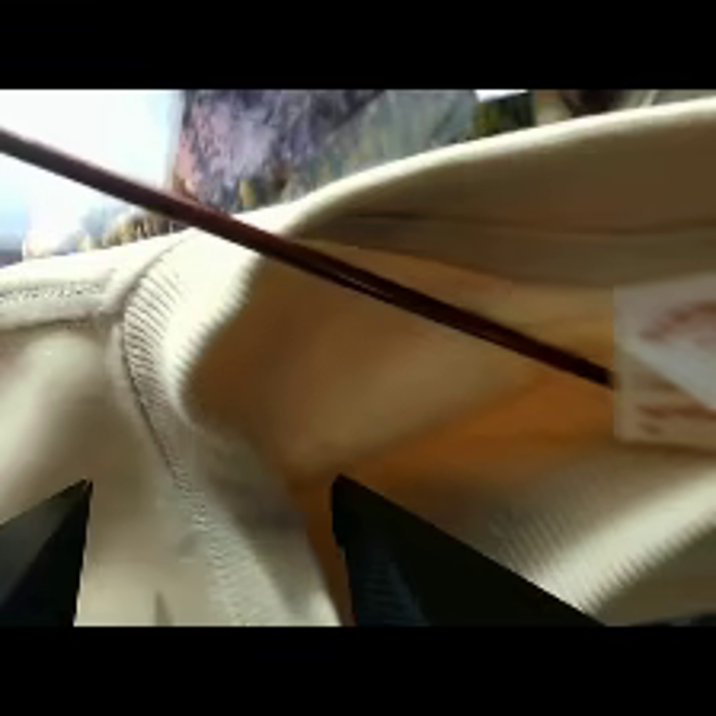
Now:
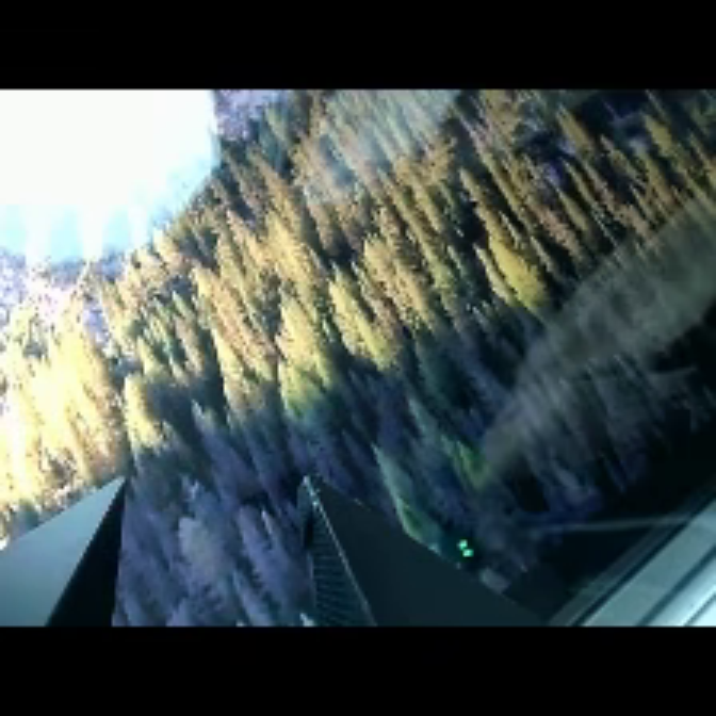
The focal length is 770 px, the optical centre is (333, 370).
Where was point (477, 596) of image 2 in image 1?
on the gripper
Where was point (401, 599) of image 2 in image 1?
on the gripper
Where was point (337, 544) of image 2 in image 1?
on the gripper
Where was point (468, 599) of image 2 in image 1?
on the gripper
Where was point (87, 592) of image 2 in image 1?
on the gripper
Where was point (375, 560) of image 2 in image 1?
on the gripper
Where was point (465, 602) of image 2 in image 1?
on the gripper
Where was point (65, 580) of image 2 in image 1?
on the gripper
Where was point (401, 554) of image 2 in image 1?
on the gripper
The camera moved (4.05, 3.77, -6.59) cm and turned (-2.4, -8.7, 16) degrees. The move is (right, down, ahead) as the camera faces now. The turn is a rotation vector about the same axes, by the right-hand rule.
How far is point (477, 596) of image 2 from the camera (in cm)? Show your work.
Same point in image 1: it moves with the camera, so can't triangulate
Estimated depth ≈ 10.8 cm
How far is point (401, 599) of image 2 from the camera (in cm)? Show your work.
Same point in image 1: it moves with the camera, so can't triangulate
Estimated depth ≈ 10.7 cm
